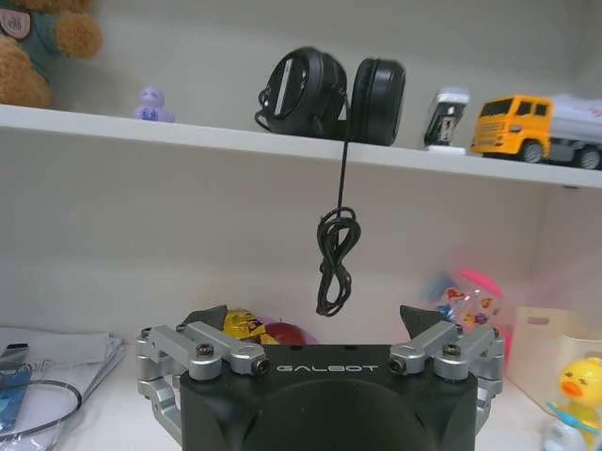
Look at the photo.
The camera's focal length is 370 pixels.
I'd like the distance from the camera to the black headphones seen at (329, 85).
0.367 m
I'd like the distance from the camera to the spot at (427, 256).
0.659 m
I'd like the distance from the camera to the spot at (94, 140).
0.545 m
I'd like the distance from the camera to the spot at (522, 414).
0.519 m
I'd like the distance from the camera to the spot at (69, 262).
0.574 m
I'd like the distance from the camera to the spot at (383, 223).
0.635 m
